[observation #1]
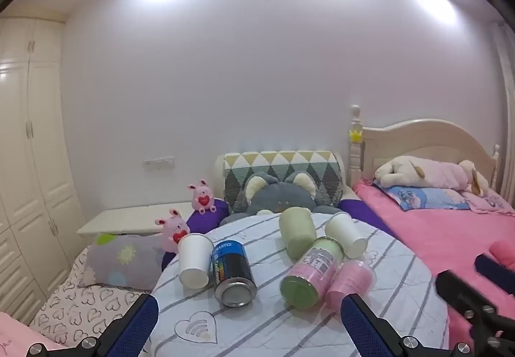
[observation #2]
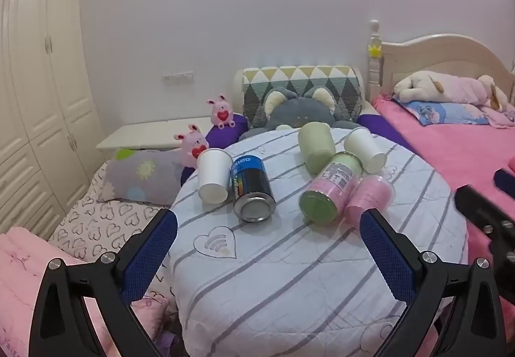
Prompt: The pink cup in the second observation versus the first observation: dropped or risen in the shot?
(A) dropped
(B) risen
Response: B

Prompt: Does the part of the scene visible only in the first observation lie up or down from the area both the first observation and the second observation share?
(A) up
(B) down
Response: A

